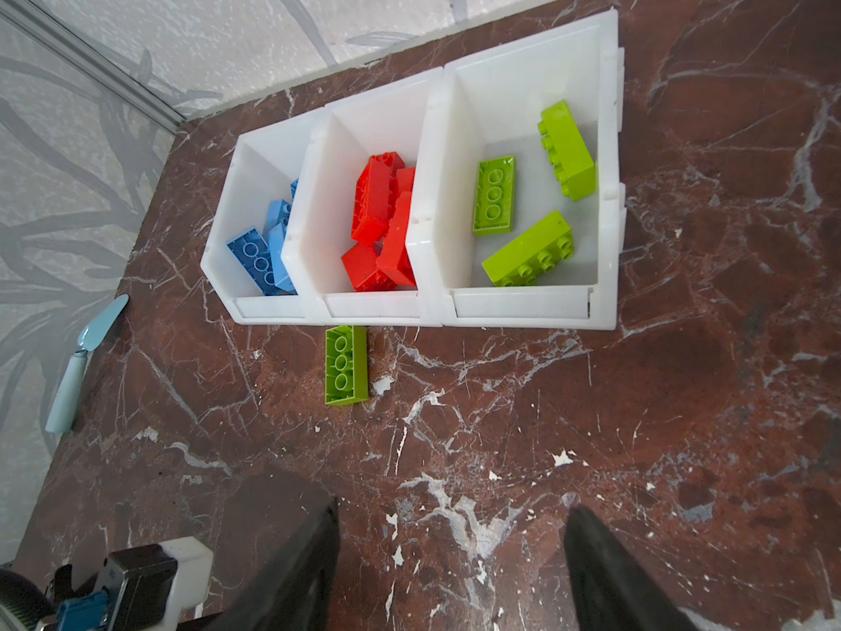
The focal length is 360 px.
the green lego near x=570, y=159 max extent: 2.8 inches
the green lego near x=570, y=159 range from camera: 10.1 inches
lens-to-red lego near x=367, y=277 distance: 12.1 inches
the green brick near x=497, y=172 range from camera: 12.0 inches
